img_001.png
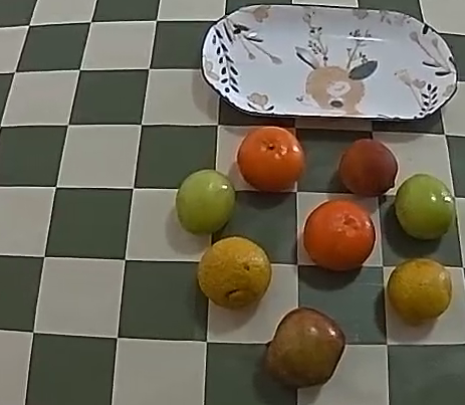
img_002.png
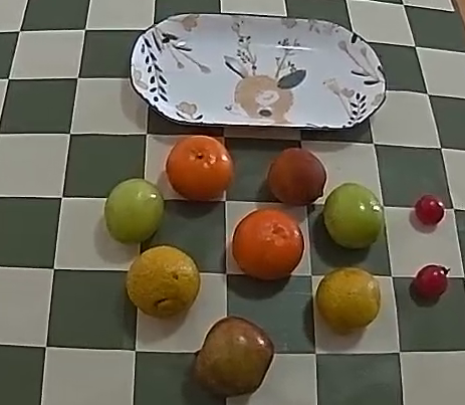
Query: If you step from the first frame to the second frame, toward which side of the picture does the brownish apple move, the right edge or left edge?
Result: left edge
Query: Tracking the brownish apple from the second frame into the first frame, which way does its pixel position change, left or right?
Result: right
